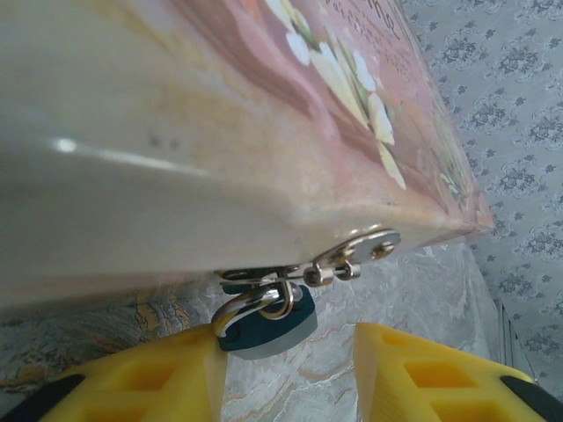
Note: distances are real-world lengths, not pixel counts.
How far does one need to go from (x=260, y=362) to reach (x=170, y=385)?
8.0 cm

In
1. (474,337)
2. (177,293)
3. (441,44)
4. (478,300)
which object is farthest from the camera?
(441,44)

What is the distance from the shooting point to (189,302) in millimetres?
120

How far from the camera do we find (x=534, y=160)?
52.1cm

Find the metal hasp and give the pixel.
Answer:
(364,248)

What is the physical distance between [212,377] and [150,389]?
1.5cm

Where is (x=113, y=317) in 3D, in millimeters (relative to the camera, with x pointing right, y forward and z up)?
(-48, 99, -31)

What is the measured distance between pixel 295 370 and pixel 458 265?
0.366 meters

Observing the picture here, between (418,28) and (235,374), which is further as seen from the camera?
(418,28)

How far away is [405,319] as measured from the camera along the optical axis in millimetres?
255

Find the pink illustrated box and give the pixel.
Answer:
[264,114]

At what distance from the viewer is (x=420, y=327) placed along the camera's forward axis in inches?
10.69

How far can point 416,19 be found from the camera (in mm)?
563

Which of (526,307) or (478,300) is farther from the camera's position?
(526,307)

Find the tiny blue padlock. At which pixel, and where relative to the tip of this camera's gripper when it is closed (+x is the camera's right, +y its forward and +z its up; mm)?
(268,327), offset (-4, -13, 8)

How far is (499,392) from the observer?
5.8 centimetres

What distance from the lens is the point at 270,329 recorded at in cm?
7.9

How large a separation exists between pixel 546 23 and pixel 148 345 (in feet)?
2.113

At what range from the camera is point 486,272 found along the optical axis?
589 millimetres

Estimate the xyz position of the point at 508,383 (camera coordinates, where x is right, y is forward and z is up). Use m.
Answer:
(0.041, 0.061, -0.031)
